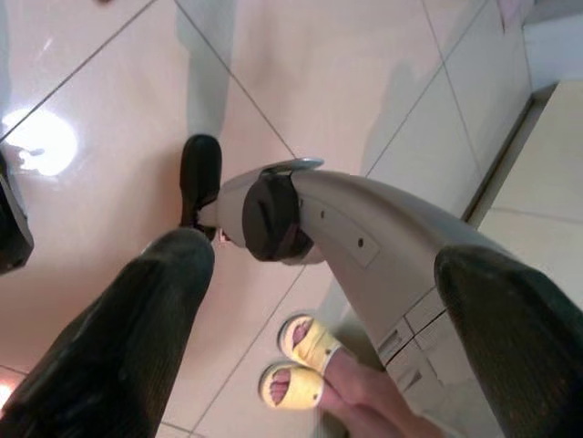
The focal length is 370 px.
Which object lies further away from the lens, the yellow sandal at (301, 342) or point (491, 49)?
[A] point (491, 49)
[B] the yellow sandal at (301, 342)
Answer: [A] point (491, 49)
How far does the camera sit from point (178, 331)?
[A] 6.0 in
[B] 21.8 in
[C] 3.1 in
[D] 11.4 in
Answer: [C] 3.1 in
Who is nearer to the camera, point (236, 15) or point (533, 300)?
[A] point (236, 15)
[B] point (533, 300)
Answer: [B] point (533, 300)
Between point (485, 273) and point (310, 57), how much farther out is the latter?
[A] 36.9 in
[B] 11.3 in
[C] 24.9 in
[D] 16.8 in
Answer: [C] 24.9 in
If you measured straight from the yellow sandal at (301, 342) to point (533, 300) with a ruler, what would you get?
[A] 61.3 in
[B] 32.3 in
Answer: [B] 32.3 in
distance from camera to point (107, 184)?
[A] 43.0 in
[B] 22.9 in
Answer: [B] 22.9 in
